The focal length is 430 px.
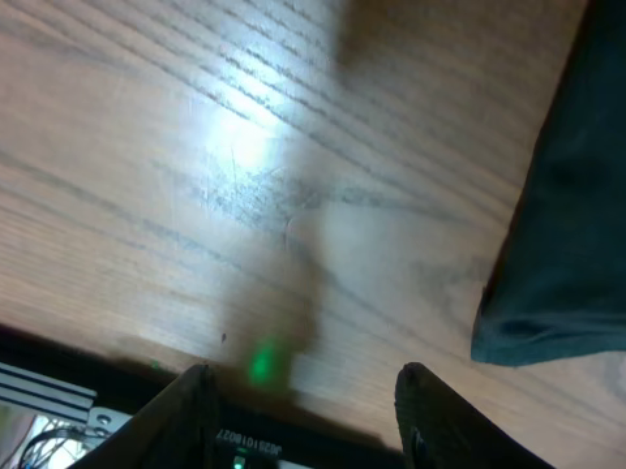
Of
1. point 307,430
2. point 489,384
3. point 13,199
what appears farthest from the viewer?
point 307,430

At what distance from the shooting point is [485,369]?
243mm

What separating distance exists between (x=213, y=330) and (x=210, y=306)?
0.021 m

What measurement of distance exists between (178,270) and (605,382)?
0.803 feet

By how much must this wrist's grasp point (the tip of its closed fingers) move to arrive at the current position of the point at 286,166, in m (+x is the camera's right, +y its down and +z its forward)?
(-0.008, -0.061, 0.073)

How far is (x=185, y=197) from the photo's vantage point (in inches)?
7.18

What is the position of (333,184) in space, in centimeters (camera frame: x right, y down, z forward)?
(0.8, -2.0, 17.1)

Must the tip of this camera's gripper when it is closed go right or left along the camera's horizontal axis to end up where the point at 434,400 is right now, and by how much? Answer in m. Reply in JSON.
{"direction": "right", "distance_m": 0.023}

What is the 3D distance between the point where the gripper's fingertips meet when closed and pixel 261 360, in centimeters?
16.8

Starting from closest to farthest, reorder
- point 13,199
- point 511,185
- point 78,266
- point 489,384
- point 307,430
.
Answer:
1. point 511,185
2. point 13,199
3. point 78,266
4. point 489,384
5. point 307,430

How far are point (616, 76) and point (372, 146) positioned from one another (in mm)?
80

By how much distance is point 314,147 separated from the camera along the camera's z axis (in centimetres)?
16.2

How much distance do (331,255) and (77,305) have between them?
0.152 m

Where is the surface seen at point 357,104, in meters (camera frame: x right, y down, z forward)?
(0.016, -0.046, 0.149)

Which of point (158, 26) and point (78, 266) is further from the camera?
point (78, 266)

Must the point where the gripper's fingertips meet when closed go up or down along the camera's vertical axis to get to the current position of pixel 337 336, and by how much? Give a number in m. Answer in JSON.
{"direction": "down", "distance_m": 0.023}

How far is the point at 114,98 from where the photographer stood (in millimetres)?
156

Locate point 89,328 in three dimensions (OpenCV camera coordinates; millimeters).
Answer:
(-135, 57, 252)

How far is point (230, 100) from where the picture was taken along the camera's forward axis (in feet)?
0.500

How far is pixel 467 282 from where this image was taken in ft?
0.656

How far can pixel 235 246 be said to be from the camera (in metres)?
0.198

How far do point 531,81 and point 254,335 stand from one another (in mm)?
181

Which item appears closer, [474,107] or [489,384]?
[474,107]

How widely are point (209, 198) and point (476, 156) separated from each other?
4.29 inches

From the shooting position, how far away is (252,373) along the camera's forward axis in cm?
26.6

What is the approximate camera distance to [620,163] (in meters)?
0.154

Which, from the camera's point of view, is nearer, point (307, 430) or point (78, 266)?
point (78, 266)
